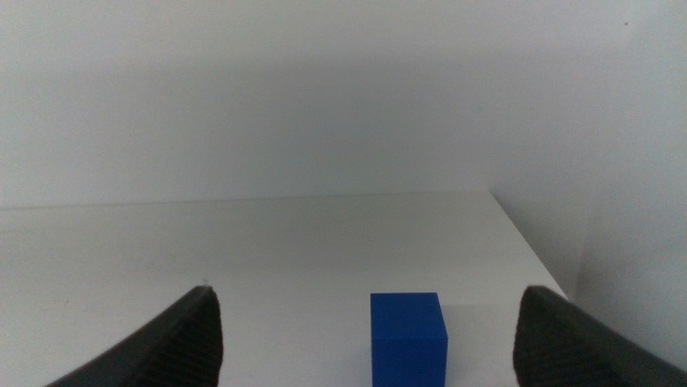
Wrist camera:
Does the end effector have to travel left to line up with the blue cube at pixel (408, 338)? Answer in JSON. Answer: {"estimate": false}
What's the range from the camera to the blue cube at pixel (408, 338) (mm)? Answer in JSON. Answer: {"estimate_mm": 315}
My camera shows the blue cube at pixel (408, 338); should I move up or down in this frame to point straight at it? Answer in JSON. Answer: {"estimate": "down"}
